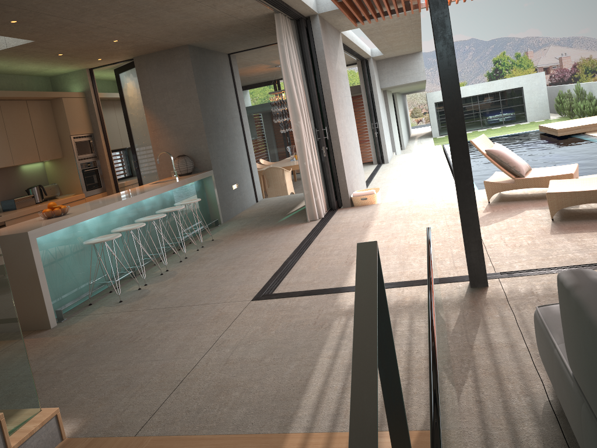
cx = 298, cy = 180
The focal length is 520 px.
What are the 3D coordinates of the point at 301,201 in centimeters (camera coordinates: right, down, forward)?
(6, 38, 936)

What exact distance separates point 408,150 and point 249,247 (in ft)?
66.9

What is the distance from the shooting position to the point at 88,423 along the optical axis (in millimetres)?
2835

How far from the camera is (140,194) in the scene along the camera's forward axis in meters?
6.32

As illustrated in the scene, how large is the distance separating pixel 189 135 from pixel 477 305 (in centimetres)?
606

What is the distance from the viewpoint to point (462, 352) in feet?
9.44

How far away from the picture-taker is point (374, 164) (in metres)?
16.1

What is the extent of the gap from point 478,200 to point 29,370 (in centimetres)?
564

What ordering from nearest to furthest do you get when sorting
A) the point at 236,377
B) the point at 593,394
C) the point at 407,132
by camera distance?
the point at 593,394 < the point at 236,377 < the point at 407,132

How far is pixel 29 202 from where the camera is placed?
7.76 metres

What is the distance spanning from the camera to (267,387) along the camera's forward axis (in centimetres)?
288

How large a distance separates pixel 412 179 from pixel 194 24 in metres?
6.61

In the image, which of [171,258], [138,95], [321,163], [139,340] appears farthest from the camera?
[138,95]

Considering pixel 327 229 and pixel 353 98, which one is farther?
pixel 353 98

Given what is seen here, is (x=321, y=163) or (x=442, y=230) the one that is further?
(x=321, y=163)

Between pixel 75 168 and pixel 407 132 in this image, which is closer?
pixel 75 168

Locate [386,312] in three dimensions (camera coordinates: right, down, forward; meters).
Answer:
(0.30, 0.45, 1.77)

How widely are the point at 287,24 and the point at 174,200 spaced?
301 cm

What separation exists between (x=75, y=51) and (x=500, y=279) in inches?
249

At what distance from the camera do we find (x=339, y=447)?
2.25 meters

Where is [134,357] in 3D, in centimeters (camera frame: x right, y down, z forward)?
(-115, 125, 363)

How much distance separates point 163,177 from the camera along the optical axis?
871 cm

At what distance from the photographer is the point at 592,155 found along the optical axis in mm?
10648
